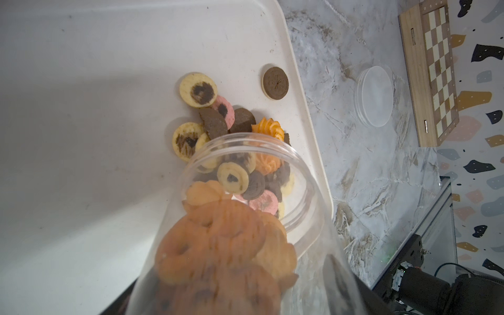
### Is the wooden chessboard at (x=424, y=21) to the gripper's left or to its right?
right

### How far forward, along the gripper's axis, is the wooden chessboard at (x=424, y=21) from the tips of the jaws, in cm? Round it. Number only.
29

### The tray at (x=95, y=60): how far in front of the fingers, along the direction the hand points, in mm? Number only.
75

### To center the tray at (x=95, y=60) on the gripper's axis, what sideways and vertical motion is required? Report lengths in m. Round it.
left 0.10, up 0.09

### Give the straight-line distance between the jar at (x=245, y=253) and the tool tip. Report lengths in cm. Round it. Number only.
4

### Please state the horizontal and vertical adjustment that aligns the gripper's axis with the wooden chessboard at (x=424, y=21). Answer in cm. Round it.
right 29, up 15

